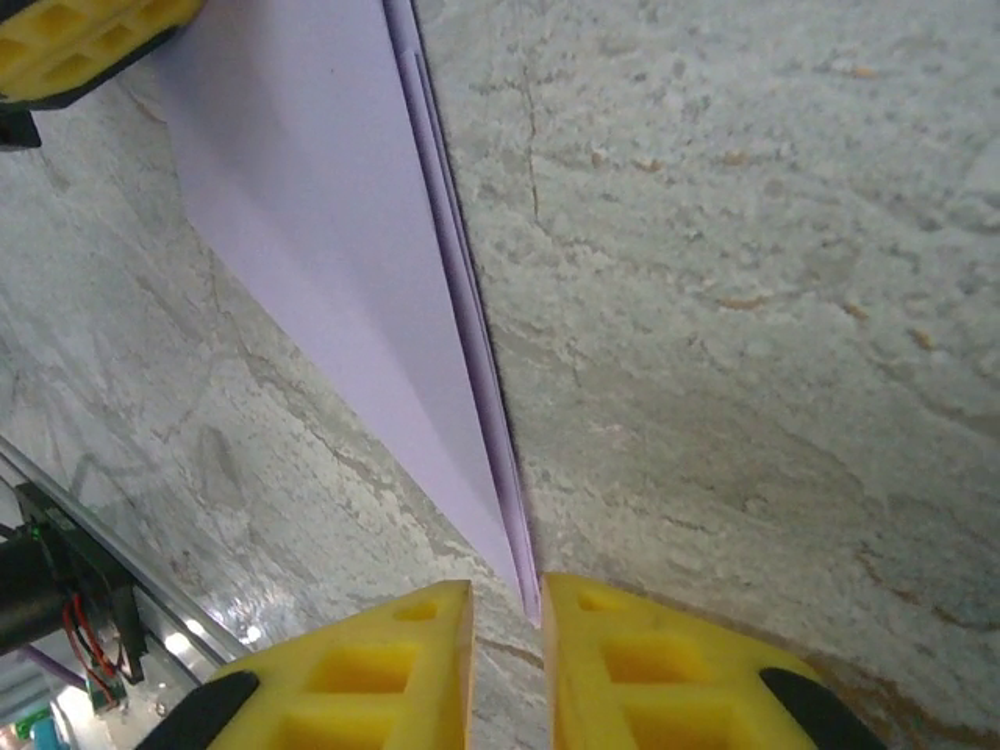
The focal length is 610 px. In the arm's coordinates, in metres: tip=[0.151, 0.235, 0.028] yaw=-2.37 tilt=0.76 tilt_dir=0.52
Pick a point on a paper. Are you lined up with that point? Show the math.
Paper: pixel (317, 188)
Spot straight below the gripper: (567, 565)
Offset right in the image ≈ -0.062 m
Offset up in the image ≈ 0.063 m
Image right, in the arm's axes = (cos(yaw), sin(yaw)) = (cos(-2.37), sin(-2.37)) = (-0.717, -0.697)
Image up, in the arm's axes = (-sin(yaw), cos(yaw)) = (0.697, -0.717)
Move = offset right × image right + offset up × image up = -0.062 × (-0.717, -0.697) + 0.063 × (0.697, -0.717) = (0.088, -0.002) m
New position = tip + move = (0.151, 0.235) + (0.088, -0.002) = (0.239, 0.233) m
Distance to move = √(0.088² + (-0.002)²) = 0.088 m
Lined up (within 0.02 m)? 0.088 ≥ 0.02, so no
